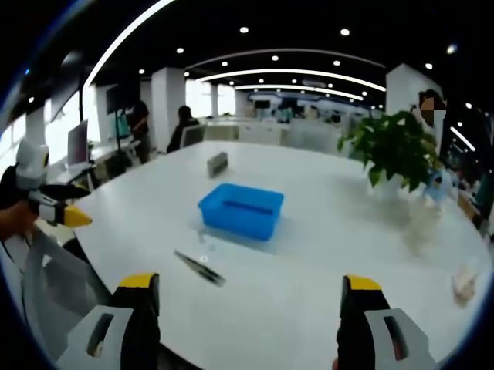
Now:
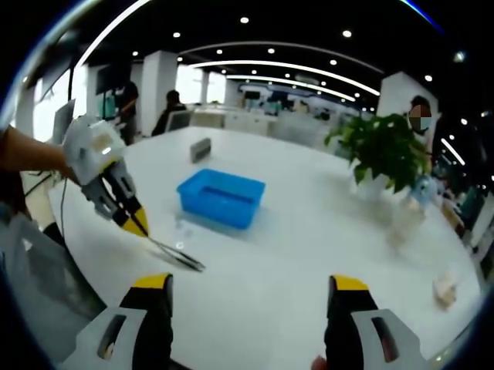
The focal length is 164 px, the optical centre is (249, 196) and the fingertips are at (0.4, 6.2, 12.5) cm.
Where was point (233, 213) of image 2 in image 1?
[254, 225]
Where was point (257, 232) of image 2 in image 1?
[279, 242]
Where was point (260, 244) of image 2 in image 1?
[282, 254]
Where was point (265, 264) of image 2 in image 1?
[287, 273]
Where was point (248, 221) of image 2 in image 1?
[270, 232]
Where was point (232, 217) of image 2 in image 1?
[254, 230]
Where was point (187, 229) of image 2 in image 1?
[210, 243]
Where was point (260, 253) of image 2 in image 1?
[282, 262]
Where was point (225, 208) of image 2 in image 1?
[246, 221]
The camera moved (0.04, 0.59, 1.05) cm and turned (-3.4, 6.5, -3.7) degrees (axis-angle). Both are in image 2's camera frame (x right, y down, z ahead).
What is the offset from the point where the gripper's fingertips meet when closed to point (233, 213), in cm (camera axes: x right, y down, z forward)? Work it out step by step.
Same point in image 1: (254, 225)
Lens distortion: small
Without the rotation = (254, 225) rotated by (3.4, -6.5, 3.7) degrees = (234, 215)
Shift in y = 215 - 213 = 2 px, too small to triangulate
Depth ≈ 30.4 cm
Right of the camera = (x - centre x) * depth / focal length = (233 - 249) * 30.4 / 164 = -3.0 cm
Down from the camera = (y - centre y) * depth / focal length = (213 - 196) * 30.4 / 164 = 3.2 cm
Offset = (right, down, depth) - fingertips = (-3.0, 3.2, 30.4) - (0.4, 6.2, 12.5) = (-3.4, -3.0, 17.9) cm
If I closed now, would that point be between the fingertips? no
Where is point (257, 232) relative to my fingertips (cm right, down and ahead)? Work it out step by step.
Same point in image 1: (279, 242)
Lens distortion: small
Without the rotation = (279, 242) rotated by (3.4, -6.5, 3.7) degrees = (257, 232)
Shift in x = 257 - 257 = 0 px, too small to triangulate
Depth ≈ 31.9 cm
Right of the camera ≈ 1.7 cm
Down from the camera ≈ 7.1 cm
Offset = (right, down, depth) - fingertips = (1.7, 7.1, 31.9) - (0.4, 6.2, 12.5) = (1.3, 0.9, 19.4) cm
If I closed now, would that point be between the fingertips? no
